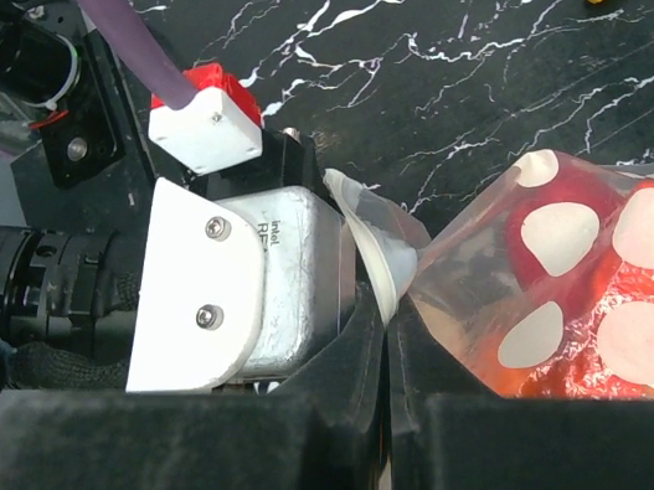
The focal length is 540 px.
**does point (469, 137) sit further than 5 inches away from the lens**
Yep.

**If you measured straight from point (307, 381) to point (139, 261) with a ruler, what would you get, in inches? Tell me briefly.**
About 4.9 inches, straight-line.

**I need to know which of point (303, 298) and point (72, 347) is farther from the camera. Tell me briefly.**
Point (72, 347) lies farther out.

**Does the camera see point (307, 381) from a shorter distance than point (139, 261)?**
Yep.

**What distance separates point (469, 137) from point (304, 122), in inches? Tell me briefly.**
It's about 4.8 inches.

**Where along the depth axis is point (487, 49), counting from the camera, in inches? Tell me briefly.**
Around 13.5 inches.

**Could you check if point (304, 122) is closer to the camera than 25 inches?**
Yep.

